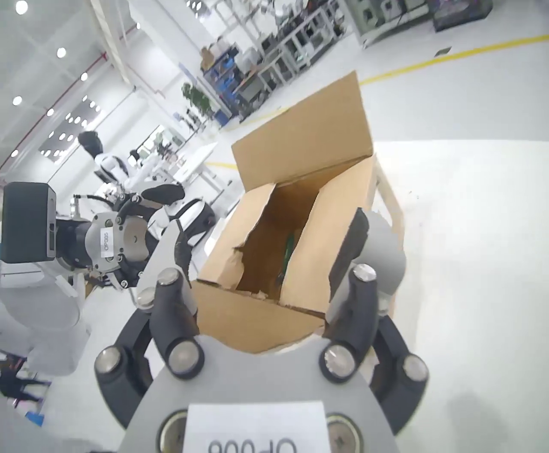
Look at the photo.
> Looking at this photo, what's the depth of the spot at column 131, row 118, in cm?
about 684.5cm
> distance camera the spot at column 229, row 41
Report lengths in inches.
about 218.3in
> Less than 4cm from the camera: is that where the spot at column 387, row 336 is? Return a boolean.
false
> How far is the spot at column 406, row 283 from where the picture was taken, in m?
about 0.307m
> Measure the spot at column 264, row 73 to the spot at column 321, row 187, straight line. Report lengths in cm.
about 580.1cm
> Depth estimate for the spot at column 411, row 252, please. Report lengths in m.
about 0.329m
